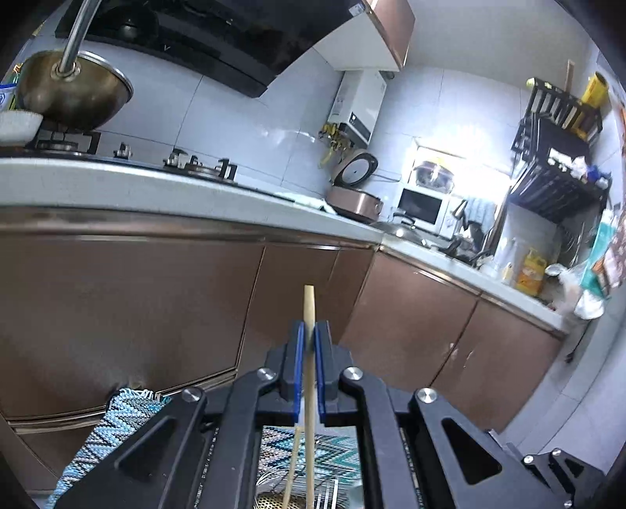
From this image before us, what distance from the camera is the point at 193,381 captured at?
15.84 inches

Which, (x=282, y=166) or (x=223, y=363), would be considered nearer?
(x=223, y=363)

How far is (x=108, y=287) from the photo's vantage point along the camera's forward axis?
0.222 meters

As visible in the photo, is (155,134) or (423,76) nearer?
(155,134)

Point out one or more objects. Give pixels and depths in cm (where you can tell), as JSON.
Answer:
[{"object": "copper-toned rice cooker", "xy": [354, 200], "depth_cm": 126.8}, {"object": "black wire rack", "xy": [546, 190]}, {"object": "white microwave", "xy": [423, 208], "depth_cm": 128.3}, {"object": "pale stone counter", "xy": [117, 180], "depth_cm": 18.7}, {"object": "metal wok", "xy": [74, 94]}]

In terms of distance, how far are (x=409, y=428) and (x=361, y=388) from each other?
0.92 inches

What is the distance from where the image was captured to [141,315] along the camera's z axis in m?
0.275

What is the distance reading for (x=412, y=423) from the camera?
0.062 meters

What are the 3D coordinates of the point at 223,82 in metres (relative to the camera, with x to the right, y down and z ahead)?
(-0.319, -0.669, 0.659)

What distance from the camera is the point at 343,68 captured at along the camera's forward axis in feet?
3.369

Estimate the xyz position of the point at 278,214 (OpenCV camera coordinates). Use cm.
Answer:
(-5.5, -8.6, 41.5)

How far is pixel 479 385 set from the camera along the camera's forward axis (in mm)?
670

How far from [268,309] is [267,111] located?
2.861ft

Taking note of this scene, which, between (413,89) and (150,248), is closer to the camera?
(150,248)

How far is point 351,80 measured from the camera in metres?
1.082

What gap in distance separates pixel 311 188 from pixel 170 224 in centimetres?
116.0

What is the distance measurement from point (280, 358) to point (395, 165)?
5.206ft

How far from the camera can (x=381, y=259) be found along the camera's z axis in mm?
915
